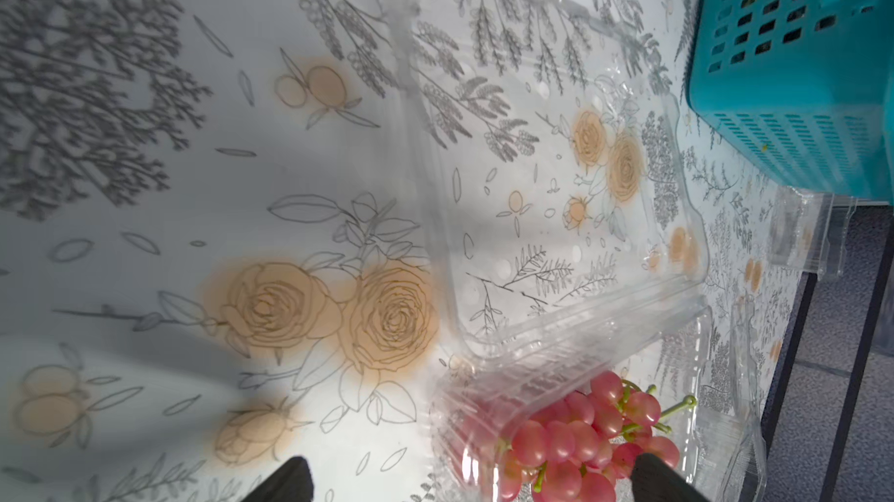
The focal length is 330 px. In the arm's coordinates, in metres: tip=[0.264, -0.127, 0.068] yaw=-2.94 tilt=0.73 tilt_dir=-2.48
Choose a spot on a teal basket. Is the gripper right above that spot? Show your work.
Teal basket: pixel (811, 82)
Spot straight below the gripper: (389, 397)
Error right in the picture: about 0.217 m
Error up in the picture: about 0.135 m
Picture right, in the arm's axes = (cos(yaw), sin(yaw)) = (cos(-2.94), sin(-2.94)) = (-0.980, -0.200)
Picture up, in the arm's axes = (-sin(yaw), cos(yaw)) = (0.200, -0.980)
Move = error right * picture right + error up * picture up = 0.217 * (-0.980, -0.200) + 0.135 * (0.200, -0.980) = (-0.186, -0.176) m
Goal = tip + move = (0.264, -0.127) + (-0.186, -0.176) = (0.078, -0.303) m
Length of the move = sqrt((-0.186)^2 + (-0.176)^2) = 0.256 m
Lined up (within 0.02 m)? 0.256 >= 0.02, so no
